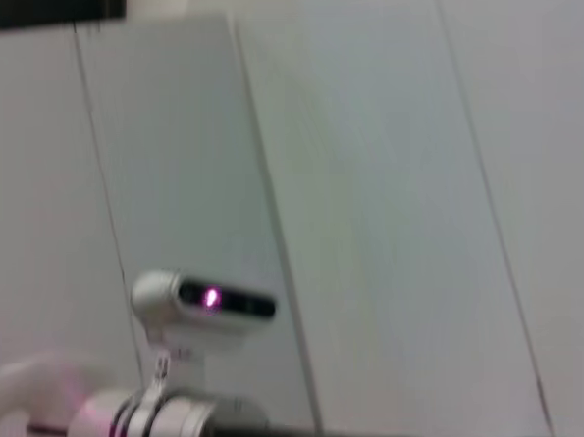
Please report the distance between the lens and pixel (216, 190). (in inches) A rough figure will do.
51 in from the camera.
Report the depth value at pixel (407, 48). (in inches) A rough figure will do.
Estimated at 28 in.
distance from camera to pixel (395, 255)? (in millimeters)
It's about 839 mm away.
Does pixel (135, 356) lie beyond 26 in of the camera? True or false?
true
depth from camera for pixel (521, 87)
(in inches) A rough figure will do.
It's 22 in away.
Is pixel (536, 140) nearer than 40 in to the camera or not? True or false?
true
